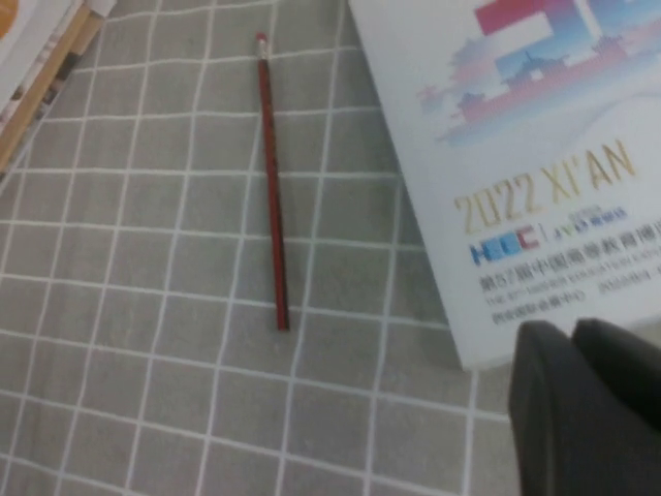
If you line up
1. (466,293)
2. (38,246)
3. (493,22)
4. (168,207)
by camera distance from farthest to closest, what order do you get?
(38,246) > (168,207) > (493,22) > (466,293)

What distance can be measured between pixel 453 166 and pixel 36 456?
314mm

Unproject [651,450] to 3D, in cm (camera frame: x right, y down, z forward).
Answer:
(4.0, 2.4, 7.7)

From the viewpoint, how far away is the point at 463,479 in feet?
0.97

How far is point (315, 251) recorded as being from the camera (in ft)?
1.17

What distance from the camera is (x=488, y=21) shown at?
0.33 meters

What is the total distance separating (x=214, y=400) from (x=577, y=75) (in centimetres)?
25.8

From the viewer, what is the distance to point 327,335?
34.2cm

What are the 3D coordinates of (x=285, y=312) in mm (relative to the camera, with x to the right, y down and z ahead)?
(-20, 31, 337)

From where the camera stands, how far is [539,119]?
306mm

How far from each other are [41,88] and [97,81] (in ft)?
0.14

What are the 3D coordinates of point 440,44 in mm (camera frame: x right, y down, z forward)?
(64, -113, 338)

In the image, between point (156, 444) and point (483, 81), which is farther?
point (156, 444)

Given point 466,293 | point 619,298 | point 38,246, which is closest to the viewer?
point 619,298

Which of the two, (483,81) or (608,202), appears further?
(483,81)

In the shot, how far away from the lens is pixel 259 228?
14.77 inches

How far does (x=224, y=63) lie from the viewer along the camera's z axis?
41.7 centimetres

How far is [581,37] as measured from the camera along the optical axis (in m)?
0.31

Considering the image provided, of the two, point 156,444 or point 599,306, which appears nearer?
point 599,306

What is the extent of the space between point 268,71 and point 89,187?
15.1cm

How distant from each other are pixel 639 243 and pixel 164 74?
318mm

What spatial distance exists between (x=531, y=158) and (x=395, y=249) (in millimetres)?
83

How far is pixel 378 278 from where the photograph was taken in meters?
0.34
